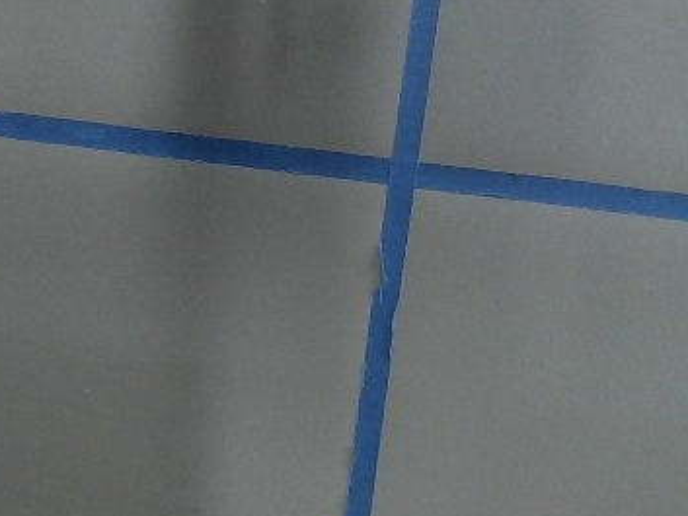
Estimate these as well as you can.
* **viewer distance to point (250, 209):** 34 centimeters
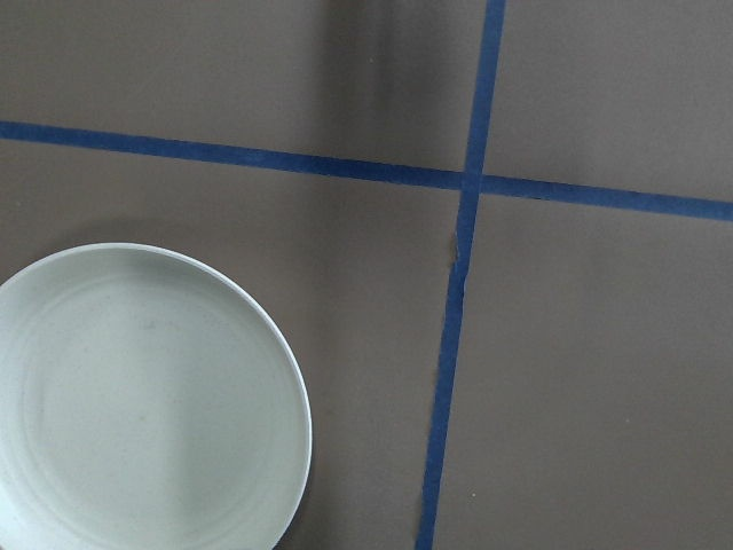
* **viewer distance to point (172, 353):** 30 centimeters
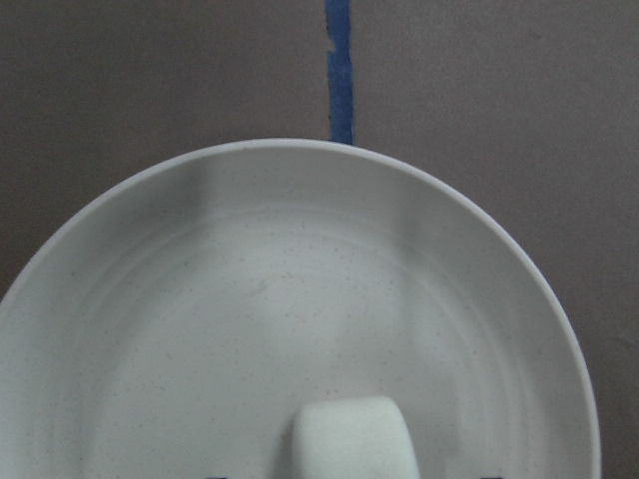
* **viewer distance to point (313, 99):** 18 centimeters
